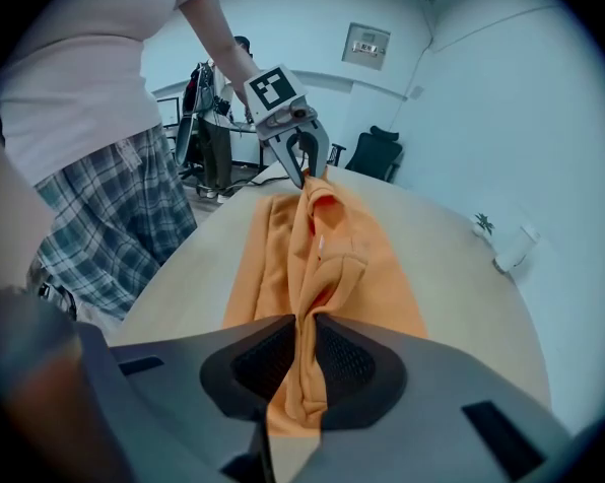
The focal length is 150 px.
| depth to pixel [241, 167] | 227.4 centimeters |
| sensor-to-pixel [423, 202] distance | 52.0 centimeters |
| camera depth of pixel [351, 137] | 167.7 centimeters |
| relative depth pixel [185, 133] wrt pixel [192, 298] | 74.9 centimeters |
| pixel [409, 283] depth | 21.6 centimeters |
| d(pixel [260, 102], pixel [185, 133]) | 134.0 centimeters |
